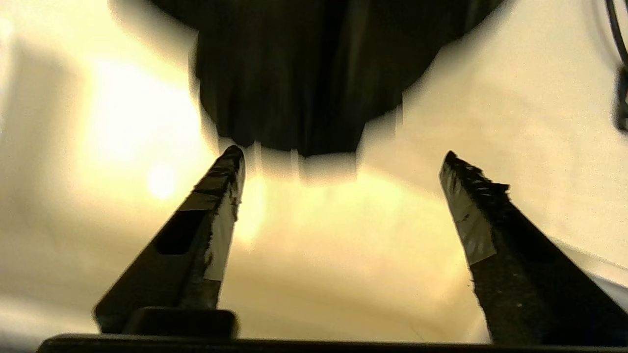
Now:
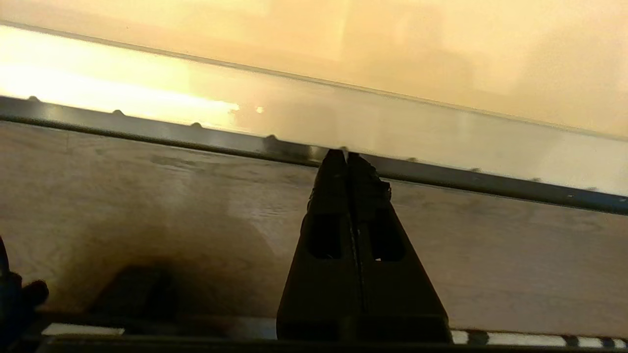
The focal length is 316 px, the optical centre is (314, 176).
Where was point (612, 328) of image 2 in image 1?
out of view
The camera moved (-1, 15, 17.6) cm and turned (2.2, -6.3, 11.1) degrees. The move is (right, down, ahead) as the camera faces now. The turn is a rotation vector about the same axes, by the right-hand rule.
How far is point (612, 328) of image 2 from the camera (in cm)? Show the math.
Match in image 1: out of view, so can't triangulate
Estimated depth ≈ 58.9 cm
